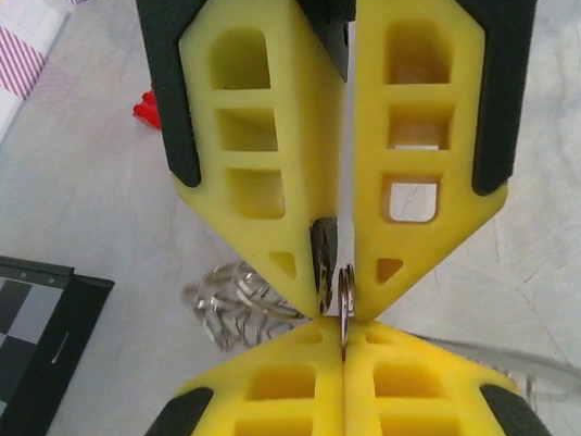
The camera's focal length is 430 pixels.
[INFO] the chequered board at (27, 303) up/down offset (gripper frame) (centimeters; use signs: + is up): -17
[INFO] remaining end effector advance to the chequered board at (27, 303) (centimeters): 19
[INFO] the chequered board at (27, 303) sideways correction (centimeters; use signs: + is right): -25
